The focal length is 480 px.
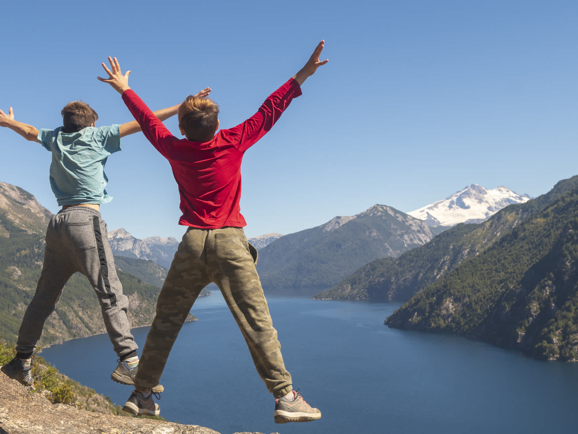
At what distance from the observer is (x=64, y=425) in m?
9.11

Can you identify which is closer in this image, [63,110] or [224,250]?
[224,250]

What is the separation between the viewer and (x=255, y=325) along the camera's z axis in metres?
4.92

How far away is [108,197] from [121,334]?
187cm

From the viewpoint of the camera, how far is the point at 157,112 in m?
6.06

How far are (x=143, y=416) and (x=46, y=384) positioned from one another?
690 inches

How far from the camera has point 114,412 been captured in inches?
2311

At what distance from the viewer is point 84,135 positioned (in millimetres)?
6363

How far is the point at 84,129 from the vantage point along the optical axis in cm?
642

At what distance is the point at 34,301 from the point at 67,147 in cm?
209

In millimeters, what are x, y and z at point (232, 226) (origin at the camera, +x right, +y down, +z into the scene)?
(-608, 96, 5107)

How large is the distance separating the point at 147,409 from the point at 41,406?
579 centimetres

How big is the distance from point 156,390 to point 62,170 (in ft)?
10.0

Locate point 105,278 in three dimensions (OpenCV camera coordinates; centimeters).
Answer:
(-228, 76, 596)

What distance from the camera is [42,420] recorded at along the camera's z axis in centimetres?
884

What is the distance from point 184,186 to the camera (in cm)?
515

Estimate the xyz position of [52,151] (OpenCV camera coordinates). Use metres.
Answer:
(-3.16, -0.87, 6.42)

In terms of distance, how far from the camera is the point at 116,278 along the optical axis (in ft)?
19.9

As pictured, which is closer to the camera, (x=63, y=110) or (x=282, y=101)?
(x=282, y=101)

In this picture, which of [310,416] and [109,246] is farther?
[109,246]

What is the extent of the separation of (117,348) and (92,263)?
1.08 m
